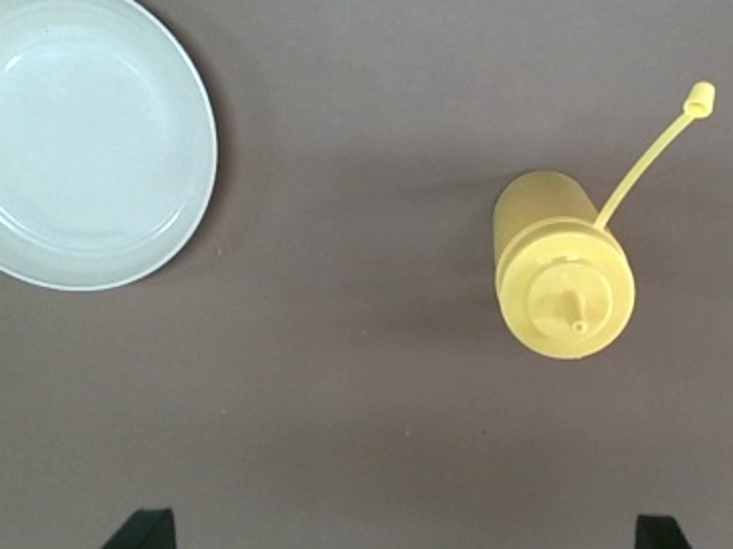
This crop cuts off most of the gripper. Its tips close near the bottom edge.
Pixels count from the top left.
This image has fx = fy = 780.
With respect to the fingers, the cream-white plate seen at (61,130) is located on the left.
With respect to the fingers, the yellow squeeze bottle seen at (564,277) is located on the right.
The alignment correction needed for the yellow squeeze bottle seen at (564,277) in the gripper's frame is 58 mm right and 25 mm up.
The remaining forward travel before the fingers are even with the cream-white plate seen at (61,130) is 353 mm.
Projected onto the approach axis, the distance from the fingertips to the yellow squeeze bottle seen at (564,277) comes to 191 mm.
